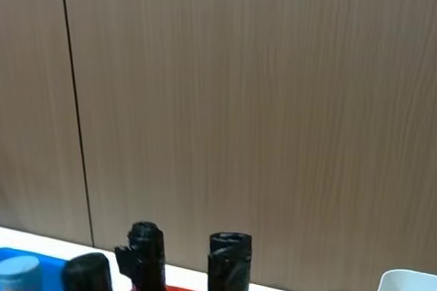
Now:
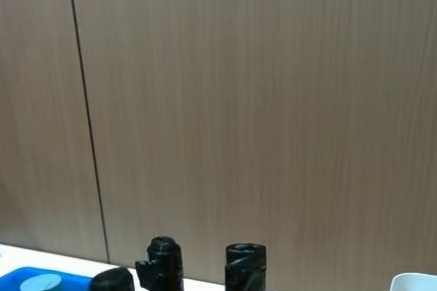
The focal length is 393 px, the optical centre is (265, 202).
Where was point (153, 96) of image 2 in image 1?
[143, 76]
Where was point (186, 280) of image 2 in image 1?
[167, 267]
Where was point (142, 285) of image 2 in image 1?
[121, 271]
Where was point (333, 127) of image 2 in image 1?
[328, 115]
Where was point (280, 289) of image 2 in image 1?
[264, 279]
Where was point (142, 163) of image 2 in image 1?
[129, 145]
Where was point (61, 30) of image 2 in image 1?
[48, 1]
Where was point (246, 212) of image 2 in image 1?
[235, 200]
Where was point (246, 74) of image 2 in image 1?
[240, 56]
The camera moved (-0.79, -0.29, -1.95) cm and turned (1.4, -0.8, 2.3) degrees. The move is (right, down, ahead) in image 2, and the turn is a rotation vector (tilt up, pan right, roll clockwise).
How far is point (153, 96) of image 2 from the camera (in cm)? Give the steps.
Match in image 1: (143, 76)
Lens distortion: small
Without the rotation = (143, 76) rotated by (-1.4, 0.8, -2.3) degrees = (145, 92)
Parallax in x = 145 − 153 = -8 px, too small to triangulate
Depth by eye ≈ 61.8 cm
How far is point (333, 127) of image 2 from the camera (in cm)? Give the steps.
Match in image 1: (328, 115)
Lens distortion: small
Without the rotation = (328, 115) rotated by (-1.4, 0.8, -2.3) degrees = (330, 122)
Parallax in y = 122 − 127 = -5 px, too small to triangulate
Depth by eye ≈ 54.7 cm
